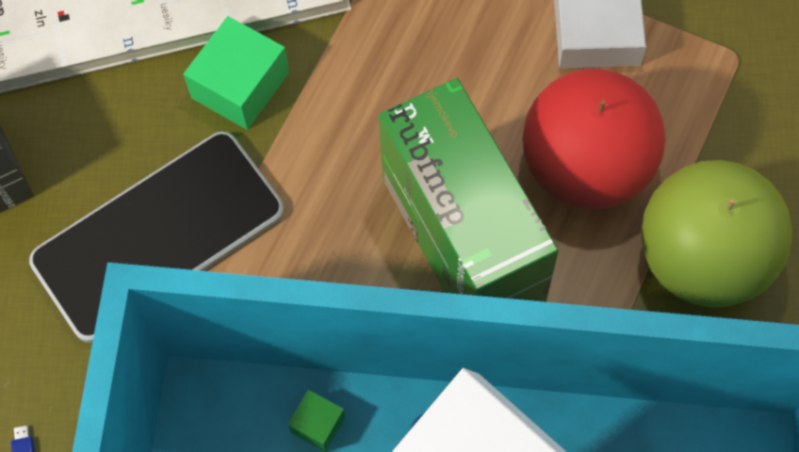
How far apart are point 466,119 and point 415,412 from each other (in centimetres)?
16.8

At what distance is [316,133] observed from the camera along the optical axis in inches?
34.57

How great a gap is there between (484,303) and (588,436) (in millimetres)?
138

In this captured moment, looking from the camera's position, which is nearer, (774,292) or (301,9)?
(774,292)

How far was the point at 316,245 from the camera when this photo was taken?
851 mm

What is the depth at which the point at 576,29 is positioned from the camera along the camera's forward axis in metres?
0.872

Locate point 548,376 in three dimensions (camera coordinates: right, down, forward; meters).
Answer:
(0.081, 0.082, 0.785)

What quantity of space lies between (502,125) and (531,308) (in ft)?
0.647

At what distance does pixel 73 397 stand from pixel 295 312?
174 mm

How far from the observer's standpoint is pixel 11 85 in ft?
2.920

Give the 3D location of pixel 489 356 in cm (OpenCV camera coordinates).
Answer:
(4.8, 6.9, 76.2)

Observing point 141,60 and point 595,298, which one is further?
point 141,60

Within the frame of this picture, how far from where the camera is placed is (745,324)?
0.704m

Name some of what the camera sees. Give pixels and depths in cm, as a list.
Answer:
- box [464,199]: 76.1 cm
- plug [22,440]: 80.8 cm

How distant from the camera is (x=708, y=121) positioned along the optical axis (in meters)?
0.876

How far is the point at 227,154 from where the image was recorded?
2.837ft

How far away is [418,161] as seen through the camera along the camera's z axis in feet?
2.526
